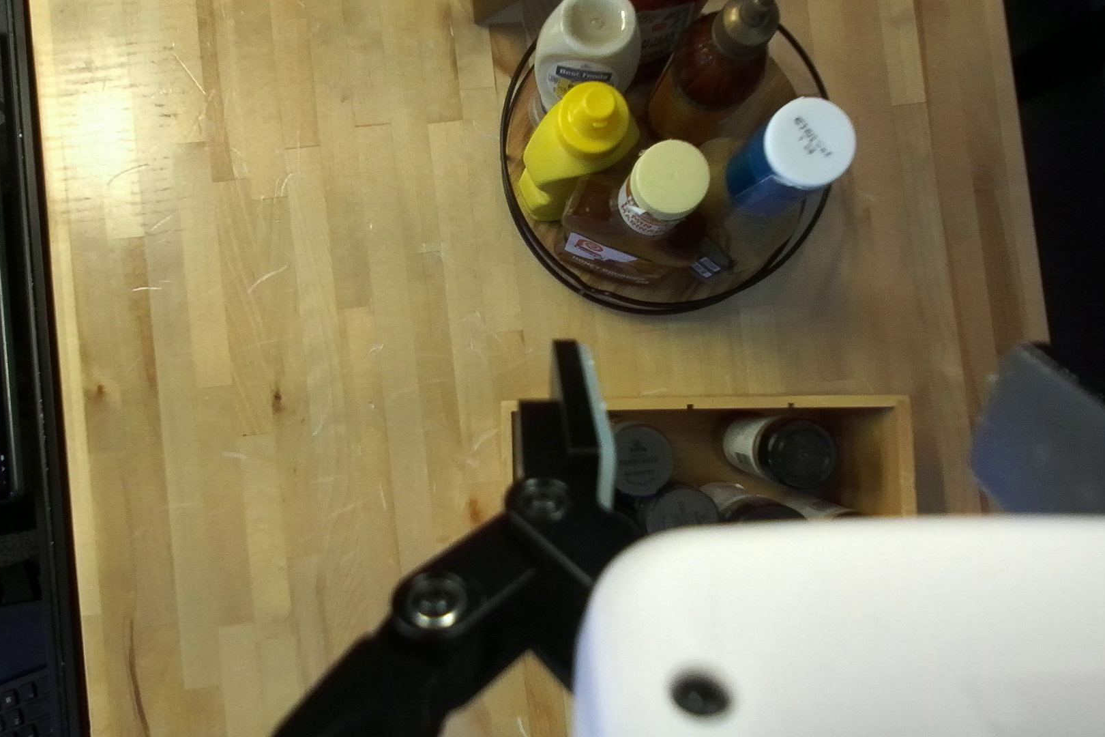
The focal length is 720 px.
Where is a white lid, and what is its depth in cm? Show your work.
Position in the image: (811, 129)
Endpoints: (777, 175), (842, 110)
Size in pixels = sqrt((842 - 777)^2 + (175 - 110)^2) = 92 px
Real size ≈ 4.2 cm
Distance = focal length * real size / size in pixels = 720 * 4.2 / 92 = 32.9 cm
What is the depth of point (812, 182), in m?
0.319
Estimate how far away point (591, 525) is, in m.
0.108
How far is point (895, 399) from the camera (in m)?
0.441
